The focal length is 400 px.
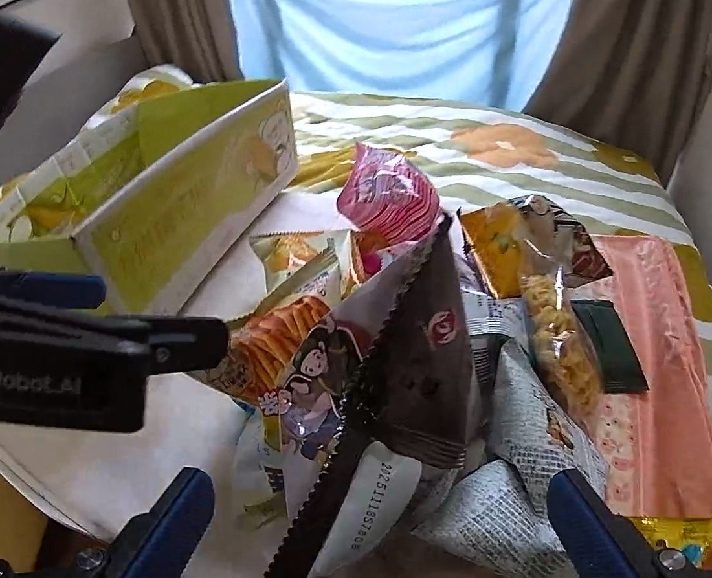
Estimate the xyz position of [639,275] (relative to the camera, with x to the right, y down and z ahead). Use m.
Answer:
(0.284, -0.027, 0.328)

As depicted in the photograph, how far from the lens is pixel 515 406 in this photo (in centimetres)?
16.7

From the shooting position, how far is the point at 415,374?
109 millimetres

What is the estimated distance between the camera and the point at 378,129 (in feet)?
3.43

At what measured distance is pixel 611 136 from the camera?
43.49 inches

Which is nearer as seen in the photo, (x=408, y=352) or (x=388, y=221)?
(x=408, y=352)

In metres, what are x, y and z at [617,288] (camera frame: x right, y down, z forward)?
(0.249, -0.011, 0.322)

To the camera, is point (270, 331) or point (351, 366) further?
point (270, 331)

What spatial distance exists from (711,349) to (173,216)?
2.404ft

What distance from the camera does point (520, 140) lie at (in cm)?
97.5

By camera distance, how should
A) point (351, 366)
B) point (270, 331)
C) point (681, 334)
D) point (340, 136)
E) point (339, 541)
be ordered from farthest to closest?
point (340, 136), point (681, 334), point (270, 331), point (351, 366), point (339, 541)

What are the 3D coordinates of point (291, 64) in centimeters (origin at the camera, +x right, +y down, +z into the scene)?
(-28.0, -97.3, 149.1)

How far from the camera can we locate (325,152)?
37.86 inches

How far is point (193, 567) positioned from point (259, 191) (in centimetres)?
33.6

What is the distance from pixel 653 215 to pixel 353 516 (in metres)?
0.96

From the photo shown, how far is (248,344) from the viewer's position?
0.18 metres

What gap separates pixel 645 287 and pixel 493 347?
0.805 feet

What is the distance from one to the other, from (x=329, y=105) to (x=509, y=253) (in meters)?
1.06

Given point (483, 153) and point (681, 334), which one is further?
point (483, 153)

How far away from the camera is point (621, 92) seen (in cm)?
98.3

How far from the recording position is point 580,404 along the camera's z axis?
19.8 centimetres

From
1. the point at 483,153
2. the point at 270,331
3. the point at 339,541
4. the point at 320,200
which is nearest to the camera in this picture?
the point at 339,541

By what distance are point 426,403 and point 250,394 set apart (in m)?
0.11
